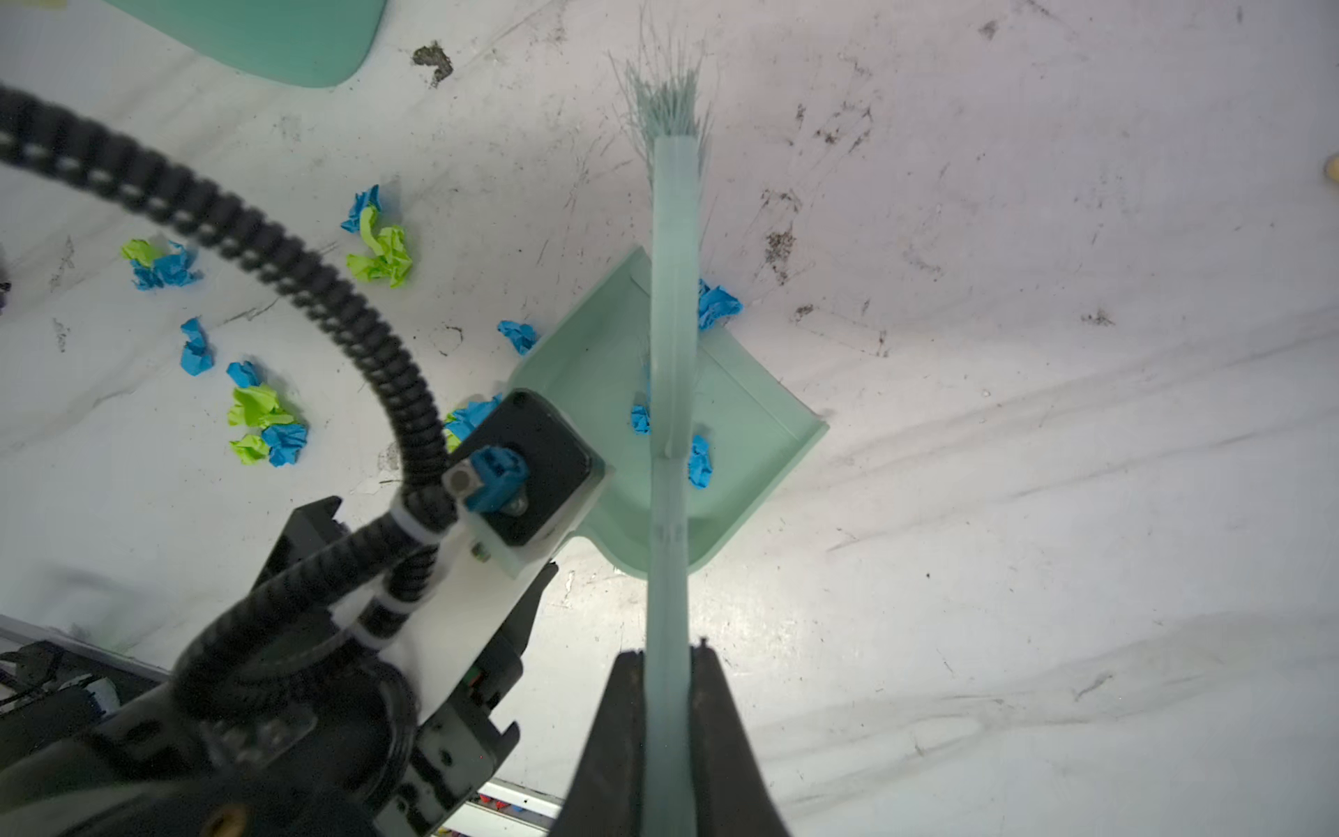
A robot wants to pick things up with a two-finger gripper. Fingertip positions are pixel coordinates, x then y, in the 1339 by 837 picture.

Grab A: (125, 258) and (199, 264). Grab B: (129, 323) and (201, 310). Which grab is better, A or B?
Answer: A

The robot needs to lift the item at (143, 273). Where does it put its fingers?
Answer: [[150, 232], [156, 298]]

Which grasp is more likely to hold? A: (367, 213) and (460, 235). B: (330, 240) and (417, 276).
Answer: B

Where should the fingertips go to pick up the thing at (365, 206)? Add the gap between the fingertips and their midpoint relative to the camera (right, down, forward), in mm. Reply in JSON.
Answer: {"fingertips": [[343, 248], [421, 235]], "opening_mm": 62, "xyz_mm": [-186, -101, 313]}

